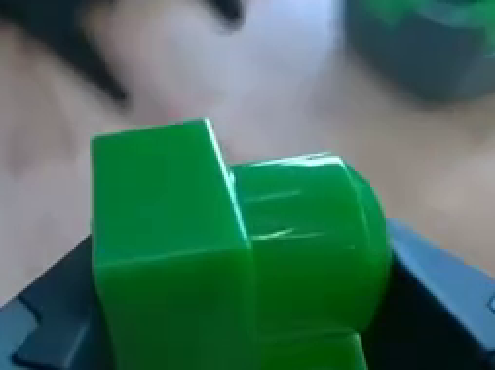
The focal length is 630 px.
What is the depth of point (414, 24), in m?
0.405
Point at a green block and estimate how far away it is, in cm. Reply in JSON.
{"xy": [242, 258], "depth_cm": 7.4}
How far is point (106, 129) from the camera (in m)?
0.417
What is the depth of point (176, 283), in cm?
7.5
